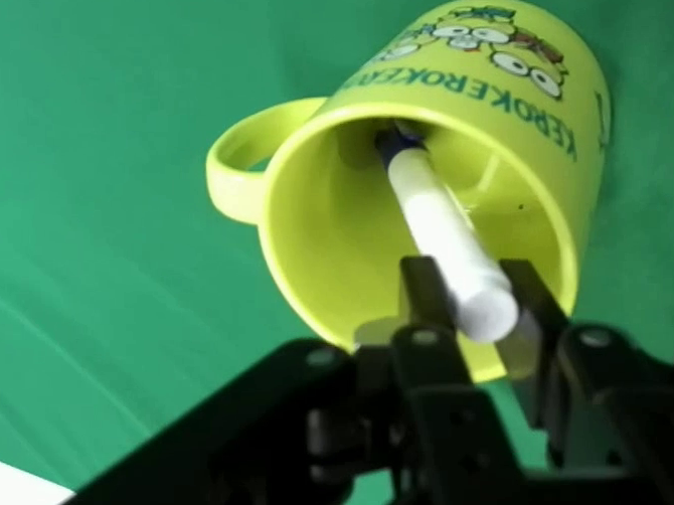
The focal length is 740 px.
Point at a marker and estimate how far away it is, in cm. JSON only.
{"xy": [443, 227], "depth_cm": 17.7}
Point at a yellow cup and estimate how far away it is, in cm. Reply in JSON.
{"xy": [497, 83], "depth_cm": 18.6}
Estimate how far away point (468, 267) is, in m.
0.158
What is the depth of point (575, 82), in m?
0.212
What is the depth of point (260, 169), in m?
0.255
